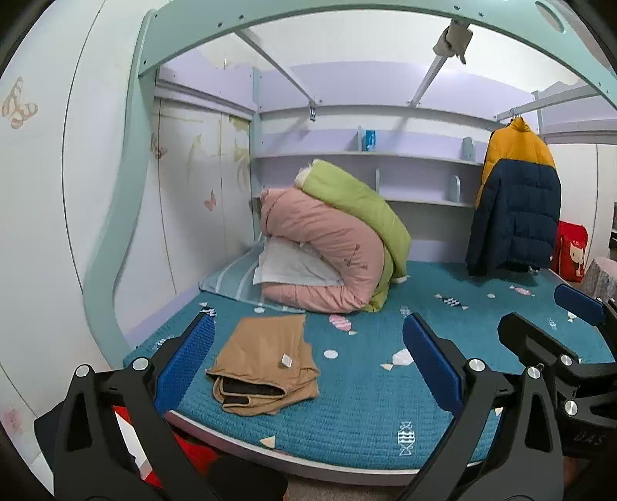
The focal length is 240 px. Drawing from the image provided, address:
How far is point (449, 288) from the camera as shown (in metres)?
0.989

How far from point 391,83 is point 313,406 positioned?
4.837ft

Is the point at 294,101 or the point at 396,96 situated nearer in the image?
the point at 396,96

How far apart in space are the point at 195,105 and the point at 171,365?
1.053 meters

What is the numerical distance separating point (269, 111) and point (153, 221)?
98.7 cm

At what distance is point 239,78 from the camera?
1.013 metres

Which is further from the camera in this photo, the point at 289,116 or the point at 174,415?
the point at 289,116

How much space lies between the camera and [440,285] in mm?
1024

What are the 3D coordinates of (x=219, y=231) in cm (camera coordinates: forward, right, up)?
(110.8, -43.7, 8.5)

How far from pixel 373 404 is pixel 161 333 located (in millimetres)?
711

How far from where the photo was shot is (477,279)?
102.7 centimetres

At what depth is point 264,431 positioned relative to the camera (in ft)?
1.340

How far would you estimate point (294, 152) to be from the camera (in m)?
1.306

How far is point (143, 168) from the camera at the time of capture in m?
0.591

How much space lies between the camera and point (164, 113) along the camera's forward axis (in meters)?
0.648

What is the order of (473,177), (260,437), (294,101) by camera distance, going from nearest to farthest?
(260,437) → (473,177) → (294,101)

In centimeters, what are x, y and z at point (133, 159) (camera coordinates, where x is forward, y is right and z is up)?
(54.3, -53.8, 27.4)

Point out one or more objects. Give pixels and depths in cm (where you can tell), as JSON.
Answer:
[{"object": "teal bed", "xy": [386, 416], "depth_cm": 43.3}, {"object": "tan garment", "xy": [266, 362], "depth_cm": 52.5}, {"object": "red bag", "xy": [571, 251]}]
